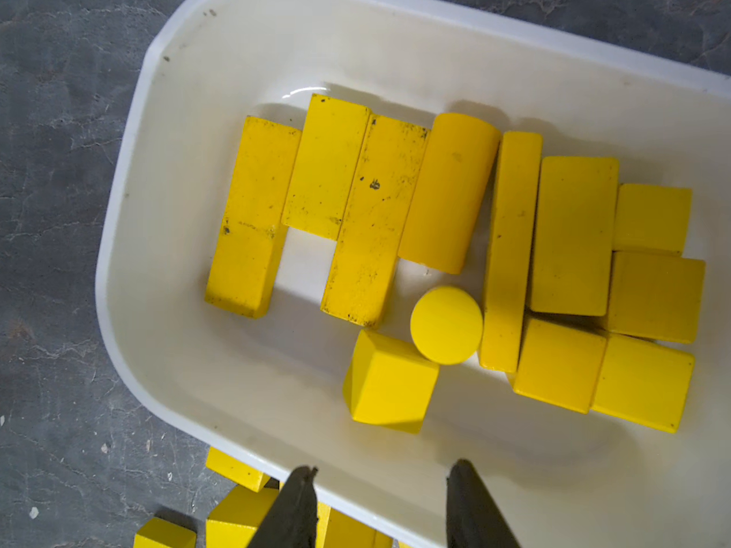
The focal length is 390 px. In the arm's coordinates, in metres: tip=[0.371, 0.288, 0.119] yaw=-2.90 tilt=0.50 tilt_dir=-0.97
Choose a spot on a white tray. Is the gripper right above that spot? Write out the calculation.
White tray: at (431, 44)
Where the gripper would land: (410, 403)
Gap right in the image: about 0.009 m
Gap up in the image: about 0.129 m
Image right, in the arm's axes = (cos(yaw), sin(yaw)) = (cos(-2.90), sin(-2.90)) = (-0.971, -0.239)
Image up, in the arm's axes = (-sin(yaw), cos(yaw)) = (0.239, -0.971)
Move = gap right * image right + gap up * image up = 0.009 * (-0.971, -0.239) + 0.129 * (0.239, -0.971) = (0.022, -0.127) m
Target = tip + move = (0.371, 0.288) + (0.022, -0.127) = (0.393, 0.161) m
Distance to move = sqrt(0.022^2 + (-0.127)^2) = 0.129 m
Lined up (within 0.02 m)? 0.129 >= 0.02, so no
